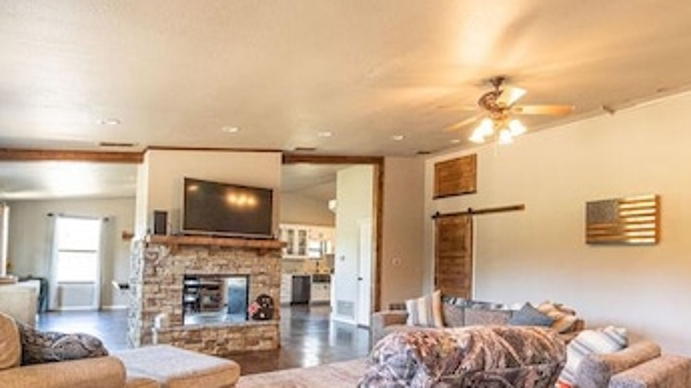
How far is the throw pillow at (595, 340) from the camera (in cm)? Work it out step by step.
Edge pixels: (569, 345), (628, 338)
Actual size ≈ 32.5 cm
Apparent size = √((628 − 569)² + (345 − 338)²) = 59 px
Focal length ≈ 470 px
Depth = focal length × actual size / apparent size = 470 × 32.5 / 59 = 258.9 cm
